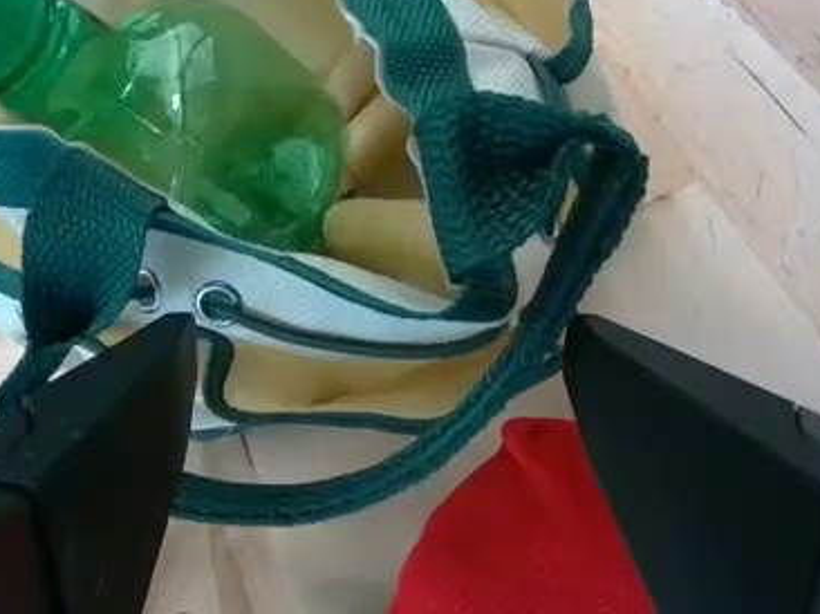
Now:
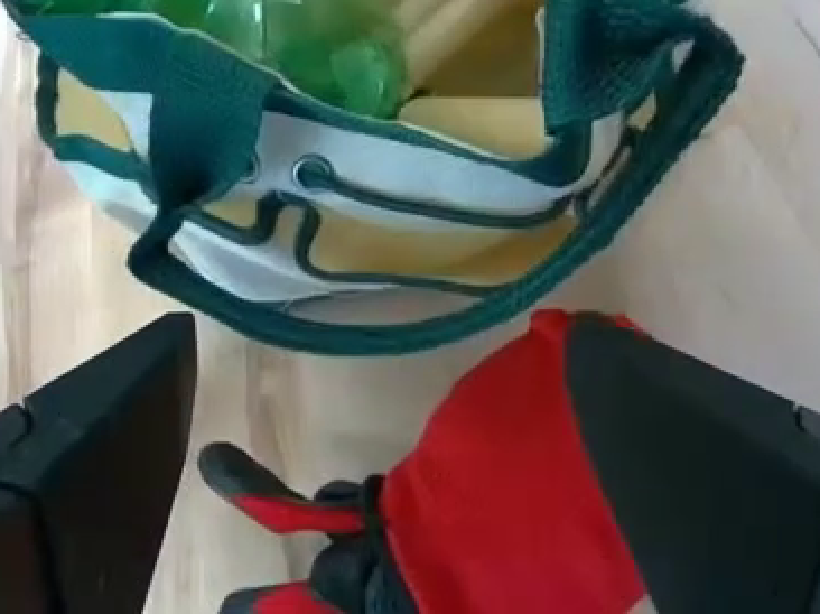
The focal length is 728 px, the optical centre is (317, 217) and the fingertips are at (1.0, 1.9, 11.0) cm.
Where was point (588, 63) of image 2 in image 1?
[479, 189]
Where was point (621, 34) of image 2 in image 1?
[511, 149]
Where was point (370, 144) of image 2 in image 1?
[271, 273]
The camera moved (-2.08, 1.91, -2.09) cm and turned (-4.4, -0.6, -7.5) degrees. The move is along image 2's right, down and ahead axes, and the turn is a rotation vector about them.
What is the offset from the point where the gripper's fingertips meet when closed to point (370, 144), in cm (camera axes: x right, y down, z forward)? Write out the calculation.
Match in image 1: (271, 273)
Lens distortion: small
Corrected for the turn = (271, 273) rotated by (4.4, 0.6, 7.5) degrees = (275, 211)
Parallax in x = 275 - 370 = -95 px
Pixels from centre = 275 - 317 = -42 px
Depth = (focal length · move right - pixels from centre · move ahead) / parallax = (728 · (-2.08) - (-42) · (-2.09)) / (-95) = (-1514.24 - 87.78) / (-95) = -1602.02 / (-95) = 16.9 cm
Right of the camera = (x - centre x) · depth / focal length = (370 - 317) · 16.9 / 728 = 1.2 cm
Down from the camera = (y - centre y) · depth / focal length = (144 - 217) · 16.9 / 728 = -1.7 cm
From the fingertips = (right, down, depth) - fingertips = (1.2, -1.7, 16.9) - (1.0, 1.9, 11.0) = (0.2, -3.6, 5.9) cm
Would closing now pinch that exact spot? no
